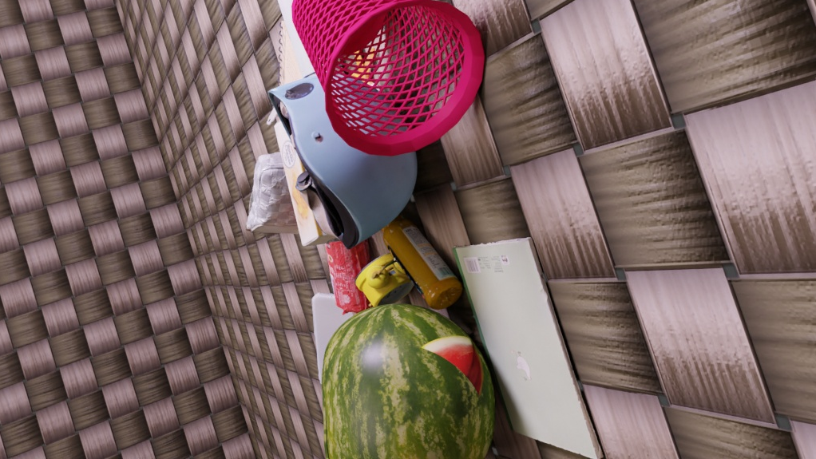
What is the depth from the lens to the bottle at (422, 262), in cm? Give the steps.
Edge pixels: (390, 223), (453, 304)
True size parallel to the image plane ~ 14.5 cm
Apparent size = sqrt((453 - 390)**2 + (304 - 223)**2) = 103 px
Focal length ~ 730 px
Depth = focal length * true size / apparent size = 730 * 14.5 / 103 = 102.8 cm
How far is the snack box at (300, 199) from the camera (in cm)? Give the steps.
Edge pixels: (276, 118), (330, 242)
True size parallel to the image plane ~ 21.4 cm
Apparent size = sqrt((330 - 276)**2 + (242 - 118)**2) = 135 px
Depth = focal length * true size / apparent size = 730 * 21.4 / 135 = 115.7 cm
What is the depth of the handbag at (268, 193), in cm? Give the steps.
Edge pixels: (269, 153), (272, 233)
True size parallel to the image plane ~ 14.2 cm
Apparent size = sqrt((272 - 269)**2 + (233 - 153)**2) = 80 px
Depth = focal length * true size / apparent size = 730 * 14.2 / 80 = 129.6 cm
